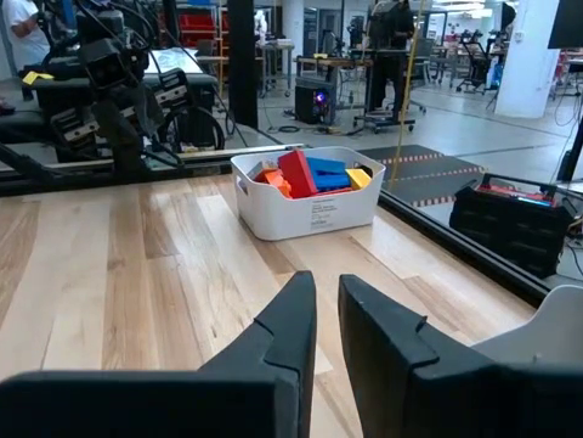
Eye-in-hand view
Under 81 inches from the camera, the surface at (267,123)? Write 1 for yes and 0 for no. 0
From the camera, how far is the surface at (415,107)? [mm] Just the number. 5392
